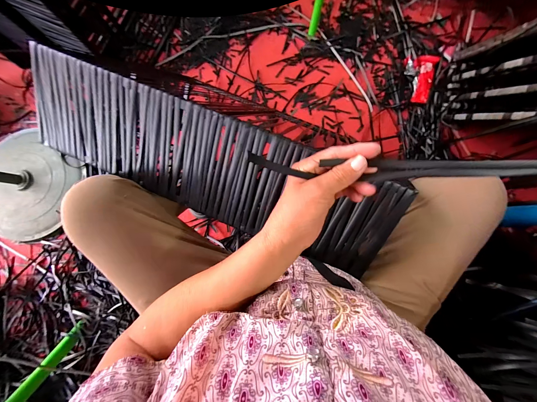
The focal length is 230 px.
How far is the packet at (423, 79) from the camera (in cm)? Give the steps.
Endpoints: (428, 54), (414, 103)
Physical size ≈ 19.6 cm
Size in pixels = √((428 − 414)² + (103 − 54)²) = 51 px
Depth = focal length × physical size ÷ size in pixels = 230 × 19.6 ÷ 51 = 88.4 cm
